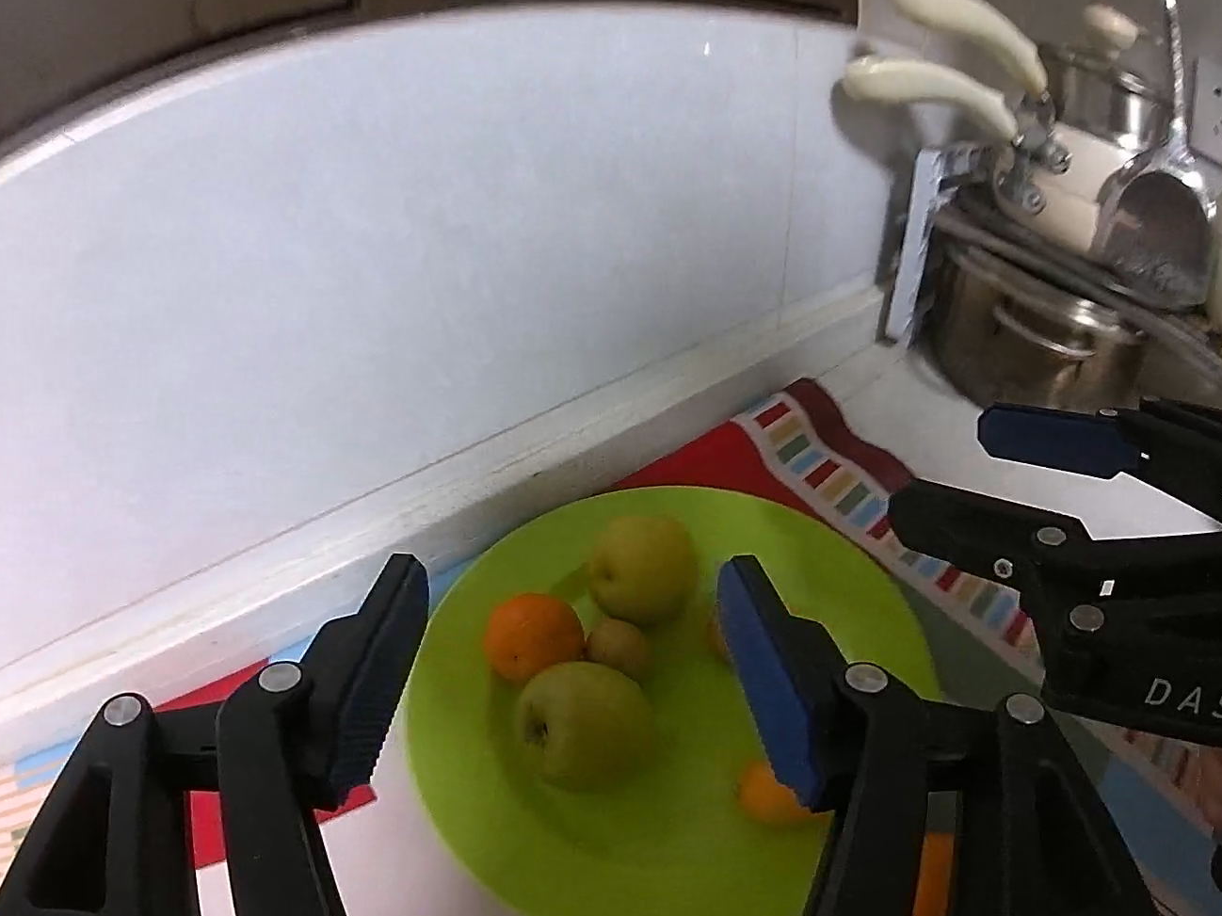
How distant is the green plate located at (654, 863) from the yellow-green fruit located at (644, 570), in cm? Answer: 12.1 cm
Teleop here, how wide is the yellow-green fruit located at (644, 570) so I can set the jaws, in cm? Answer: 4.8 cm
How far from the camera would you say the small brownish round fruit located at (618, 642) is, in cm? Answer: 21.8 cm
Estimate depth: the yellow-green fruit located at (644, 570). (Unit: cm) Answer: 23.2 cm
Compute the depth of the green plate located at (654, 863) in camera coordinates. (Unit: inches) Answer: 6.4 in
